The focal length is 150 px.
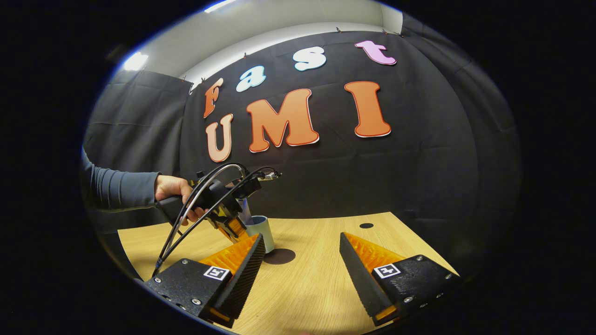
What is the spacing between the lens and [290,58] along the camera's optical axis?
0.597 meters

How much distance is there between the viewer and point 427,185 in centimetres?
45.6

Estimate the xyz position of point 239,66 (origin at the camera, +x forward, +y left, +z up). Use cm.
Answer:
(72.1, 42.4, 82.9)

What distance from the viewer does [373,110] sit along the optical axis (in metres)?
0.503

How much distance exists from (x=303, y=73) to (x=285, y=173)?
1.863ft

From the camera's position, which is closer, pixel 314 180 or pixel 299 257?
pixel 299 257

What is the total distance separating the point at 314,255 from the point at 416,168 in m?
0.530

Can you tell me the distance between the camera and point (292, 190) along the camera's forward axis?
67.7 cm

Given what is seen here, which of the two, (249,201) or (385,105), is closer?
(385,105)

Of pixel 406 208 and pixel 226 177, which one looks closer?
pixel 406 208

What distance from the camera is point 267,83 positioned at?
0.651 metres

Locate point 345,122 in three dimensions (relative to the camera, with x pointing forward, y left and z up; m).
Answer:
(0.553, -0.181, 0.227)

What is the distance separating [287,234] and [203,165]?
0.834m

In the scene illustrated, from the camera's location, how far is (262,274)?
0.228m

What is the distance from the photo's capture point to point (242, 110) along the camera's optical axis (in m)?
0.723

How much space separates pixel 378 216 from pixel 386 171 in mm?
211

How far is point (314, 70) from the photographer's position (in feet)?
1.848

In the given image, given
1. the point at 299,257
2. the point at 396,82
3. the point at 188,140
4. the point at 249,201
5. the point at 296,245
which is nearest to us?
the point at 299,257

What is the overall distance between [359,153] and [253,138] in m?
0.514

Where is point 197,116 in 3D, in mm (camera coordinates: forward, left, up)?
(904, 828, 505)

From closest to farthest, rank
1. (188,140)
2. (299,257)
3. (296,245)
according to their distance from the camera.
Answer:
(299,257), (296,245), (188,140)

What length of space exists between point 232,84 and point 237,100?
18.6 centimetres

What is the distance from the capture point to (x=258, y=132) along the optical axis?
0.696m
